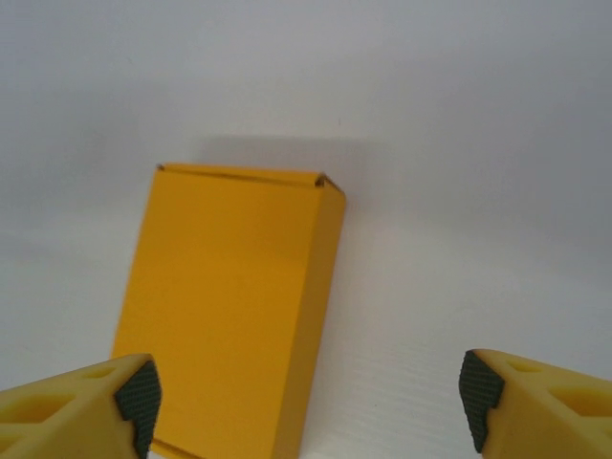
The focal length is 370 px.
Prompt: If I'm looking through this camera, how far away is the point at (361, 143)? (Unit: cm) A rough figure will do.
Response: 22

Prompt: Has the point at (403, 231) got more than 8 cm of space between it and the camera?
Response: yep

Prompt: I'm wondering how far the point at (26, 330) is from the point at (73, 317). (Unit: cm) A rough figure will do.
Response: 5

Prompt: The point at (239, 98) vs the point at (543, 63): is the first one nearer the camera?
Response: nope

Prompt: Give me the range from the camera to the point at (73, 317). (Unit: cm) A rough figure will do.
Response: 27

